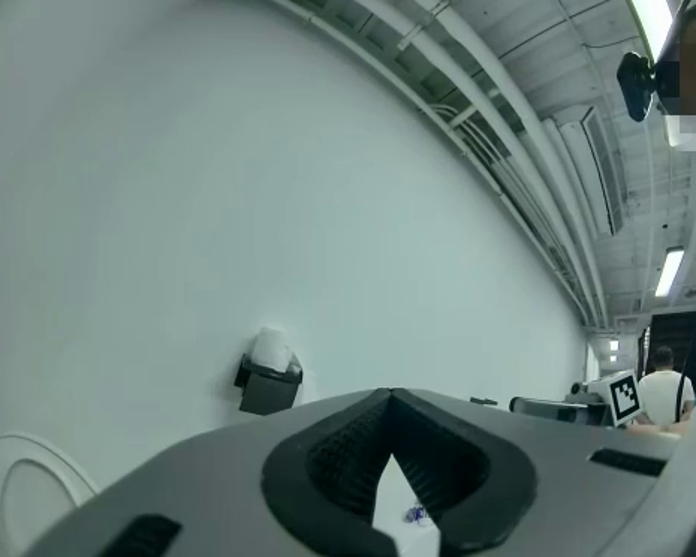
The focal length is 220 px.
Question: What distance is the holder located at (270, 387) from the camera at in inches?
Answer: Seen from the camera, the holder located at (270, 387) lies at a depth of 20.7 in.

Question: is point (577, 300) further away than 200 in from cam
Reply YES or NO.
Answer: NO

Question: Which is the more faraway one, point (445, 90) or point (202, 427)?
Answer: Measured from the camera, the farther of point (445, 90) and point (202, 427) is point (445, 90).

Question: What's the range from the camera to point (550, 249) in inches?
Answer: The photo places point (550, 249) at a depth of 66.3 in.

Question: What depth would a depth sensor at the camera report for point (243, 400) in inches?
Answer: From the viewpoint of this photo, point (243, 400) is 19.8 in away.

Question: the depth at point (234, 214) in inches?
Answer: Relative to the camera, point (234, 214) sits at a depth of 25.1 in.

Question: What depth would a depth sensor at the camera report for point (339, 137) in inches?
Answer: The depth of point (339, 137) is 33.3 in.

